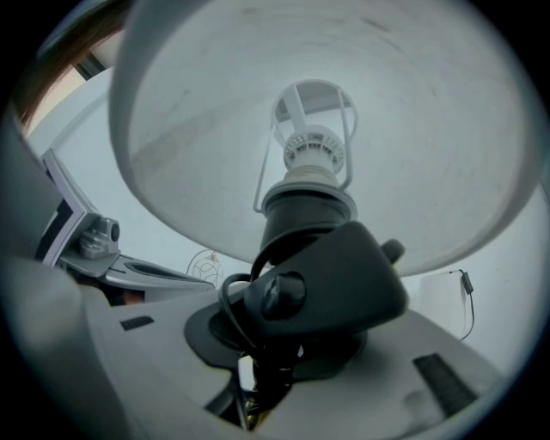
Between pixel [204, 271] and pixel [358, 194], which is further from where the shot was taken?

That's pixel [358, 194].

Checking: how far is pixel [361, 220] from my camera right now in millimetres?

Approximately 507 millimetres.

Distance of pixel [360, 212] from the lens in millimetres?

518 millimetres.

